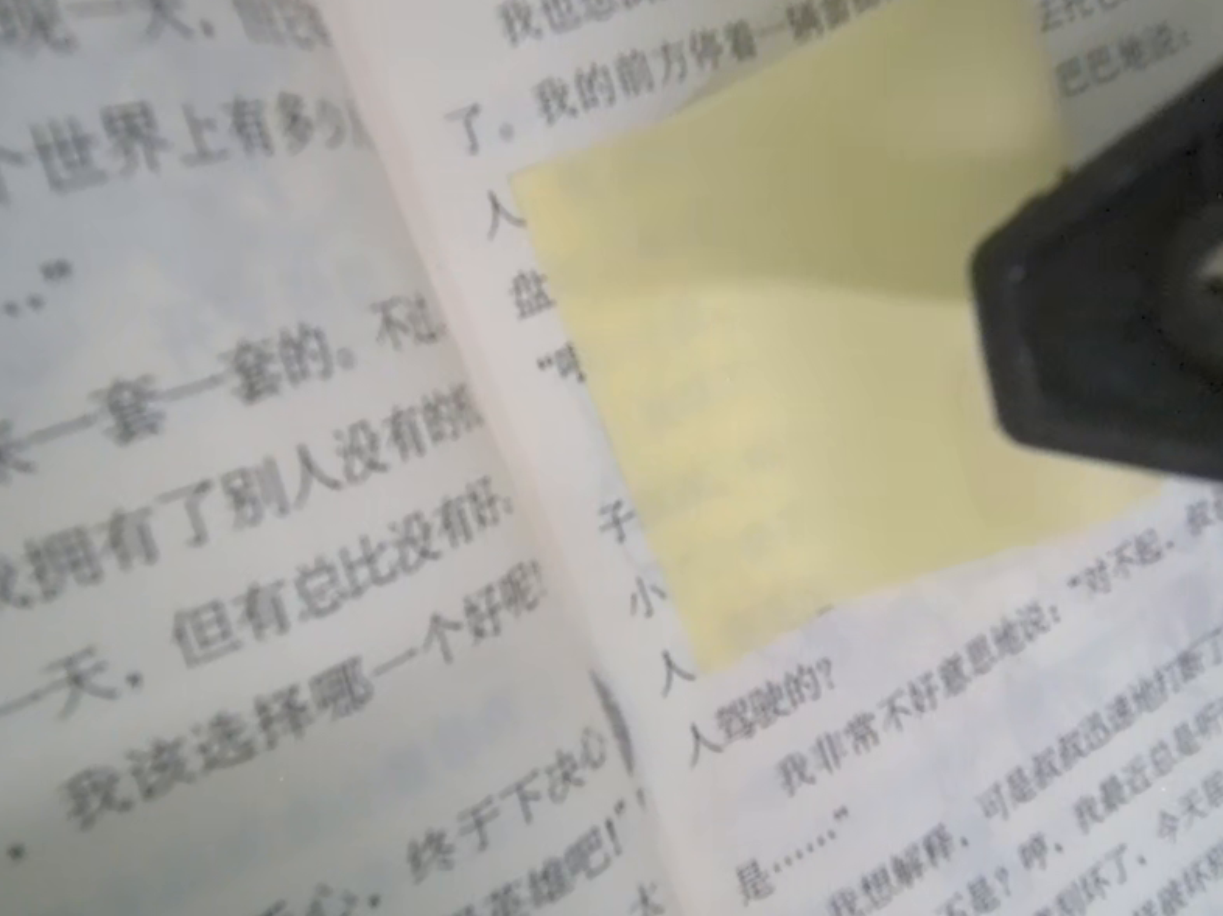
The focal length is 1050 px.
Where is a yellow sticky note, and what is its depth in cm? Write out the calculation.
Position in the image: (756, 238)
Edges: (762, 71), (952, 564)
Apparent size = √((952 - 762)² + (564 - 71)²) = 528 px
Real size ≈ 5.4 cm
Distance from the camera = focal length × real size / apparent size = 1050 × 5.4 / 528 = 10.7 cm
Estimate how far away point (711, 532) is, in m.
0.108
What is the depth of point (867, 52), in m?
0.110
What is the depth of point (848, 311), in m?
0.110
